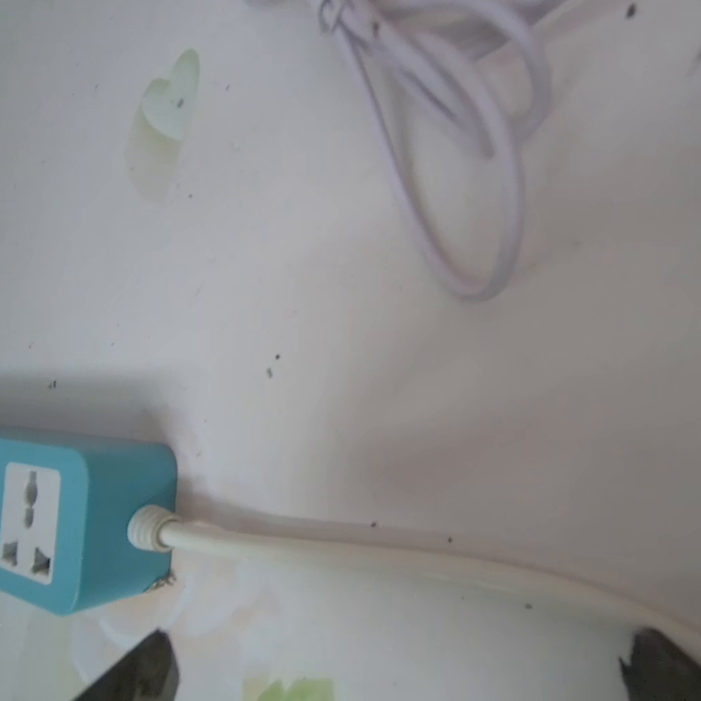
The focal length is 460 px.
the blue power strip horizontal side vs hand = left
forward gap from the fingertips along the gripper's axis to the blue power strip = 6.2 cm
